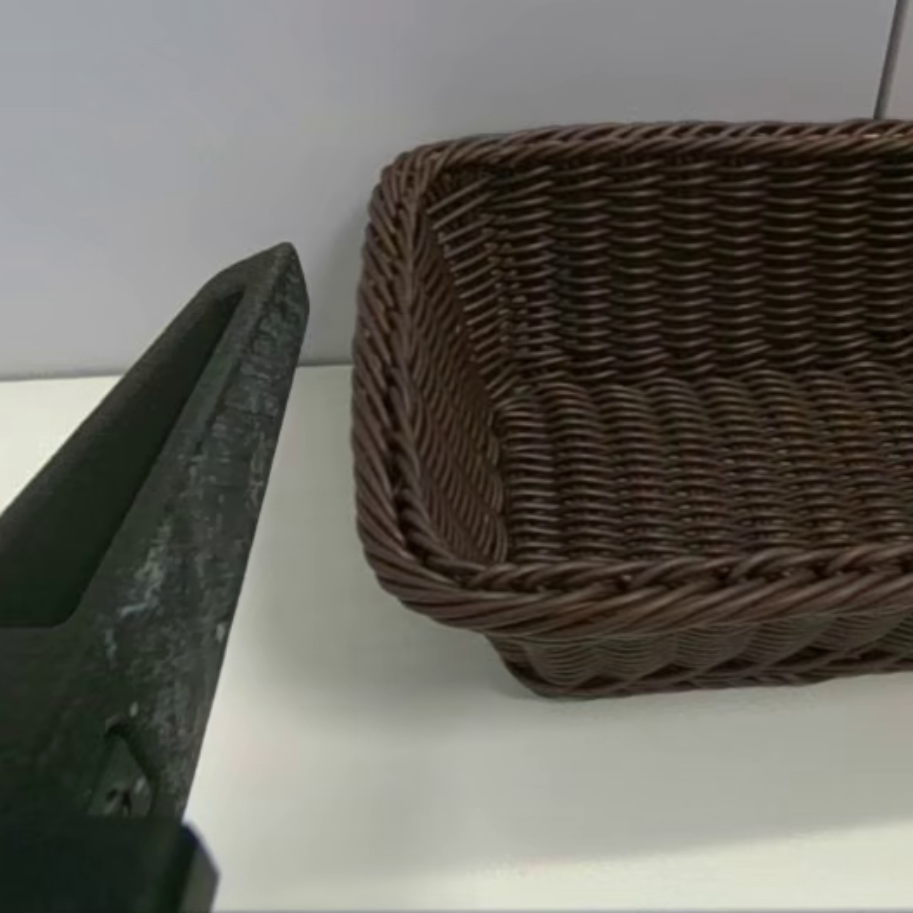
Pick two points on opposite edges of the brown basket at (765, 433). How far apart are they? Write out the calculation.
True size ≈ 19.0 cm
Edge pixels: (887, 121), (900, 668)
Size in pixels = √((900 − 887)² + (668 − 121)²) = 547 px
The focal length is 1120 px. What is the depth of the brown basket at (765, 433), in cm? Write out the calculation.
Distance from the camera = focal length × true size ÷ size in pixels = 1120 × 19.0 ÷ 547 = 38.9 cm
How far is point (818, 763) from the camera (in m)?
0.33
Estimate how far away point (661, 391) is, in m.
0.44
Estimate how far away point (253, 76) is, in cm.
38.3
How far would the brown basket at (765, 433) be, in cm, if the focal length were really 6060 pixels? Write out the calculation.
Distance from the camera = focal length × true size ÷ size in pixels = 6060 × 19.0 ÷ 547 = 210.5 cm
